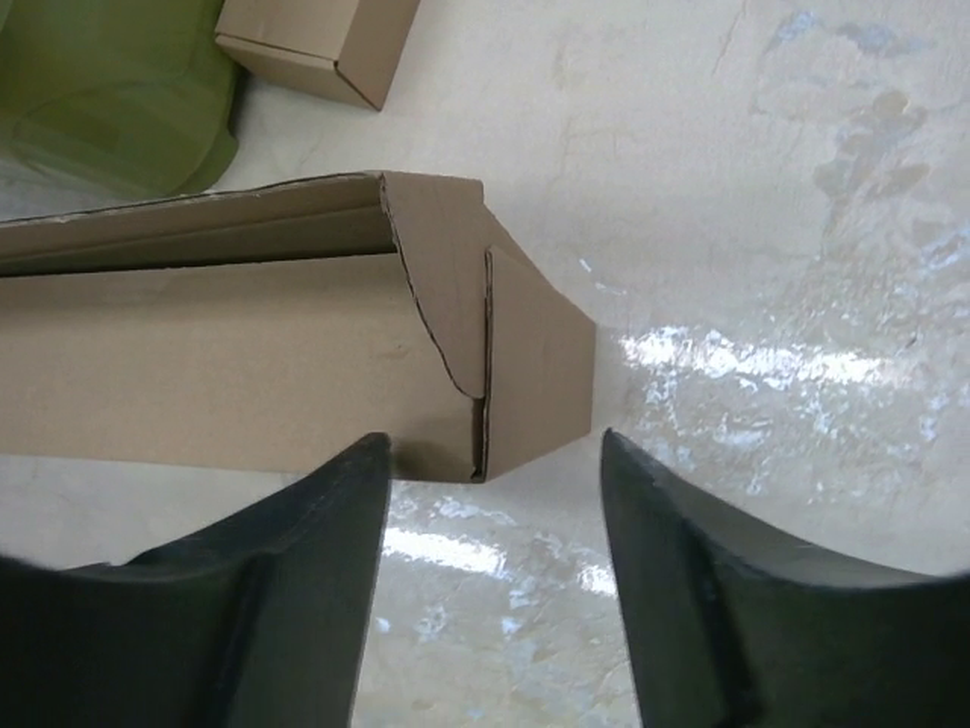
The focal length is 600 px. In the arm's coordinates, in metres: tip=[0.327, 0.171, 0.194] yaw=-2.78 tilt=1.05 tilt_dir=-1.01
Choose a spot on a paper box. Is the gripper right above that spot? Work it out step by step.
Paper box: pixel (331, 49)
Going straight down, the gripper lands at: (491, 445)
Error right in the picture ≈ -0.134 m
Error up in the picture ≈ 0.217 m
Picture right, in the arm's axes = (cos(yaw), sin(yaw)) = (cos(-2.78), sin(-2.78)) = (-0.935, -0.354)
Picture up, in the arm's axes = (-sin(yaw), cos(yaw)) = (0.354, -0.935)
Move = error right × picture right + error up × picture up = -0.134 × (-0.935, -0.354) + 0.217 × (0.354, -0.935) = (0.202, -0.155) m
New position = tip + move = (0.327, 0.171) + (0.202, -0.155) = (0.529, 0.016) m
Distance to move = √(0.202² + (-0.155)²) = 0.255 m
Lined up (within 0.02 m)? 0.255 ≥ 0.02, so no
